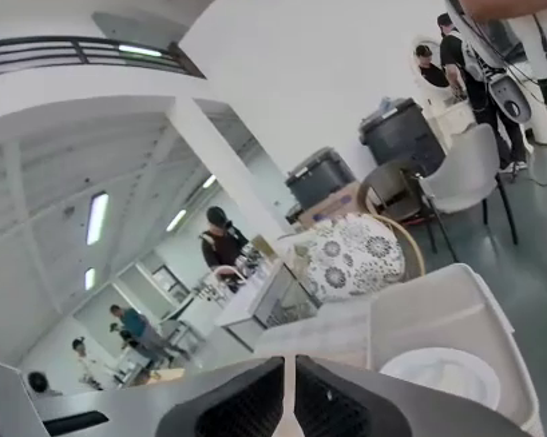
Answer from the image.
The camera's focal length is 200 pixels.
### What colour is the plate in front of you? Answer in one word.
White

### ok so the point at column 270, row 185 and the point at column 345, row 167, which one is further away from the camera in this shot
the point at column 270, row 185

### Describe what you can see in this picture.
A tilted view of a large white indoor workspace shows people standing at tables, chairs, dark bins, a patterned cushion, and a plate in a pale tray close to your gripper.

### The plate at pixel column 440, row 377 — depth? No need to be exact. Say it as you would aloud.
seventeen centimetres

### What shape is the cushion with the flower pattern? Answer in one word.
Round

